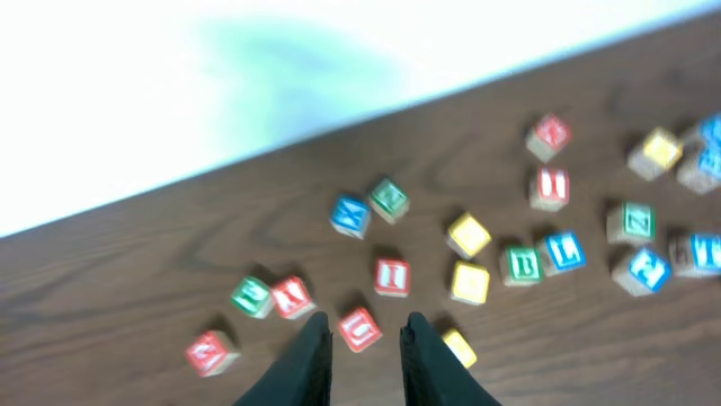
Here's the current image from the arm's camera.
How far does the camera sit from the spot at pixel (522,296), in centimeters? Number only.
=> 37.1
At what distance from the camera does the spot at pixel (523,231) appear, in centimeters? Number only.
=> 39.5
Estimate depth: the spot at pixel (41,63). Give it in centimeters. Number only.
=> 26.2
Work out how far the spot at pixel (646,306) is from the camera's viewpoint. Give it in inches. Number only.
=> 14.2
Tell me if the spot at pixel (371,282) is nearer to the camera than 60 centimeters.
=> Yes
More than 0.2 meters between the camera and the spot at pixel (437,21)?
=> Yes
